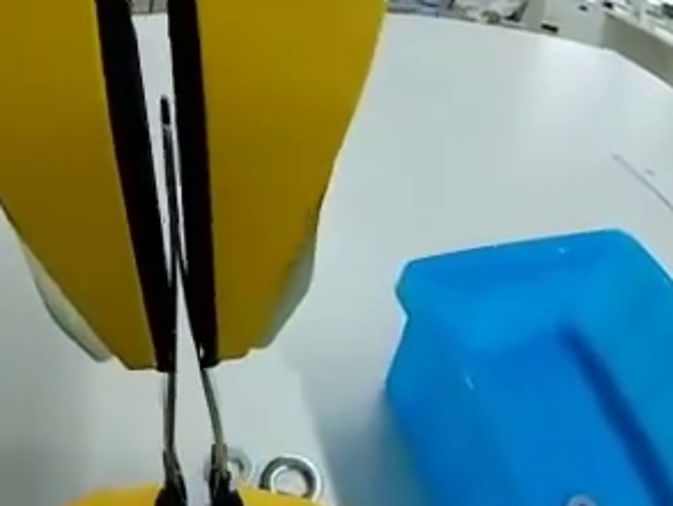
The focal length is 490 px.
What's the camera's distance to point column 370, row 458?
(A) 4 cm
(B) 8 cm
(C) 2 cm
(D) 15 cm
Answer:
D
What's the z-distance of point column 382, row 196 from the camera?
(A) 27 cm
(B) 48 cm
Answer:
A
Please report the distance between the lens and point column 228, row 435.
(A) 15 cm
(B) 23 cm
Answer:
A
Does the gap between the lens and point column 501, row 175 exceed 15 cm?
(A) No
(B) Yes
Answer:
B
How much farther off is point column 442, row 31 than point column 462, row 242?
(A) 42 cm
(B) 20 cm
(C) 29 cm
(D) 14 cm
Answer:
A
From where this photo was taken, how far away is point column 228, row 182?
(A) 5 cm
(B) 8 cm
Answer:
A
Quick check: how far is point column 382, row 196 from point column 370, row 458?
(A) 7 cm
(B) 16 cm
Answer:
B
